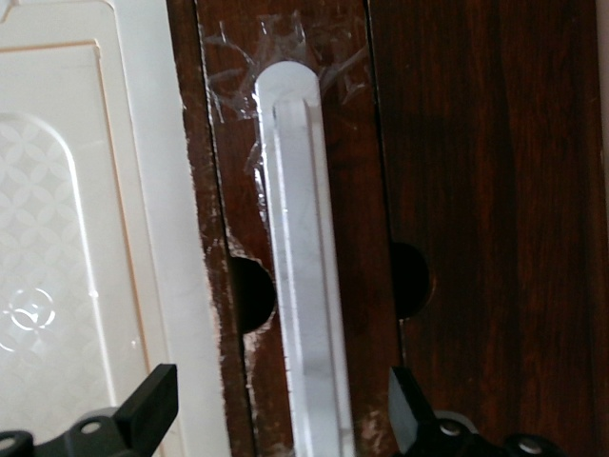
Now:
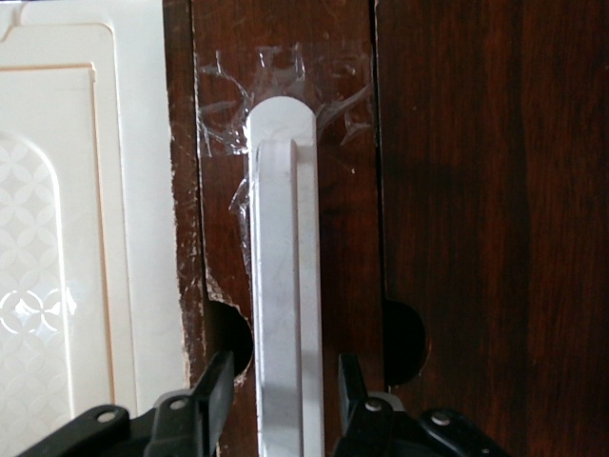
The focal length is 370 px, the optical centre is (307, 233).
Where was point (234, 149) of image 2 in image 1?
[244, 113]
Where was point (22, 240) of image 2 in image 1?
[43, 217]
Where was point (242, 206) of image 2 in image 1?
[256, 166]
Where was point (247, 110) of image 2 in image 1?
[254, 77]
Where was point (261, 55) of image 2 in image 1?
[262, 23]
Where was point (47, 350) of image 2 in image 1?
[78, 320]
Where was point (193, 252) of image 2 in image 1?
[213, 214]
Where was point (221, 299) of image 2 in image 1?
[243, 255]
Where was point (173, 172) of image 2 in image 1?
[188, 140]
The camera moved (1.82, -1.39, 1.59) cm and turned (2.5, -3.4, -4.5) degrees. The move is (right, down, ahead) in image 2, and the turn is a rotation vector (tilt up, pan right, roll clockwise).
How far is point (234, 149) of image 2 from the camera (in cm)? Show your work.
Match in image 1: (244, 113)
Lens distortion: small
Corrected for the turn = (244, 113) rotated by (-2.5, 3.4, 4.5) degrees = (276, 128)
Disparity in x = 276 - 234 = 42 px
Pixels from centre = 276 - 307 = -31 px
Depth = (focal length · move right - pixels from centre · move ahead) / disparity = (370 · 1.82 - (-31) · 1.59) / 42 = (673.4 - (-49.29)) / 42 = 722.69 / 42 = 17.2 cm
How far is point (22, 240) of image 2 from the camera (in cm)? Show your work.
Match in image 1: (43, 217)
Lens distortion: small
Corrected for the turn = (43, 217) rotated by (-2.5, 3.4, 4.5) degrees = (77, 214)
Disparity in x = 77 - 22 = 55 px
Pixels from centre = 77 - 307 = -230 px
Depth = (focal length · move right - pixels from centre · move ahead) / disparity = (370 · 1.82 - (-230) · 1.59) / 55 = (673.4 - (-365.7)) / 55 = 1039.1 / 55 = 18.9 cm
